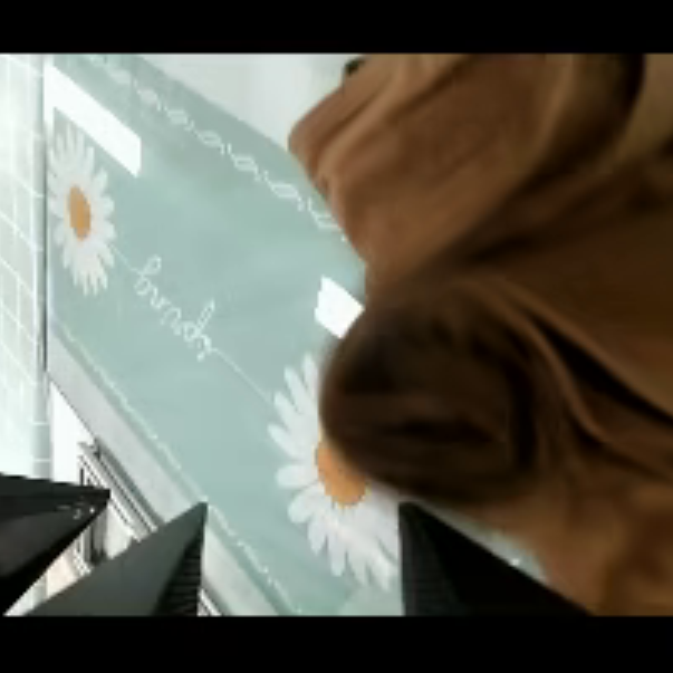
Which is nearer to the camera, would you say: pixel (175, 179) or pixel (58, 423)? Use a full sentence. Comparing pixel (175, 179) and pixel (58, 423), the smaller distance from the camera belongs to pixel (175, 179).
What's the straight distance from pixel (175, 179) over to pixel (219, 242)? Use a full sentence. The distance from pixel (175, 179) to pixel (219, 242) is 5.6 cm.
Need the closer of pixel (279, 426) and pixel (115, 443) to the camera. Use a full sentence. Pixel (279, 426) and pixel (115, 443) differ in depth, and the closer of them is pixel (279, 426).
